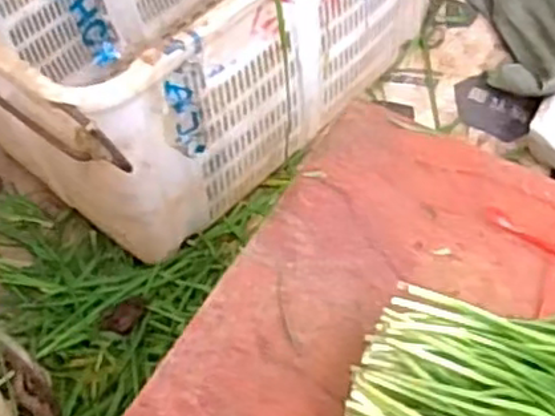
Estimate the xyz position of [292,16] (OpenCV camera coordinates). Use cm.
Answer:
(1.9, -23.3, 99.3)

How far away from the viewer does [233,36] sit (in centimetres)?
91.7

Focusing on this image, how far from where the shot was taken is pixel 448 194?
694 millimetres

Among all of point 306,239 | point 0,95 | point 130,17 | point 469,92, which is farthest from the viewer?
point 130,17

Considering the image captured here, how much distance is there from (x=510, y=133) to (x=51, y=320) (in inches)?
26.92

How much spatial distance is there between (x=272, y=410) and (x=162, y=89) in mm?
405

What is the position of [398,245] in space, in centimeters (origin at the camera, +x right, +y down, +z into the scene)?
(9.6, 2.9, 66.3)

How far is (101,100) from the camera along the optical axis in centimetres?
82.3

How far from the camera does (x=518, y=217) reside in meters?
0.681

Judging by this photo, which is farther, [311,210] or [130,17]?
[130,17]

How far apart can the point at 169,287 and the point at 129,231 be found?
87 millimetres

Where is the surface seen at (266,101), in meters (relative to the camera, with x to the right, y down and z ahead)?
(-0.014, -0.134, 1.036)

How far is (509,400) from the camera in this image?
1.692 ft

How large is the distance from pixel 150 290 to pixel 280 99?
0.292 m

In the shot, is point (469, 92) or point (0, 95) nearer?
point (0, 95)

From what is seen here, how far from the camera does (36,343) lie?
1027 mm

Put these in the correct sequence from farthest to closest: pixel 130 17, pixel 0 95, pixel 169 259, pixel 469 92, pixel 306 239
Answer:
1. pixel 130 17
2. pixel 469 92
3. pixel 169 259
4. pixel 0 95
5. pixel 306 239

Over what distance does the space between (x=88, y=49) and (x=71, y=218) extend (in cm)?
28.9

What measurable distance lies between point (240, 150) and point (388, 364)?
0.557 m

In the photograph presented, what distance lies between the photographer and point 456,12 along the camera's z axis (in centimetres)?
133.6

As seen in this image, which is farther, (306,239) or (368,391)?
(306,239)

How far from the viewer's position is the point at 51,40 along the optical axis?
1265mm

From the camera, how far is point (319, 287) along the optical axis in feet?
2.090
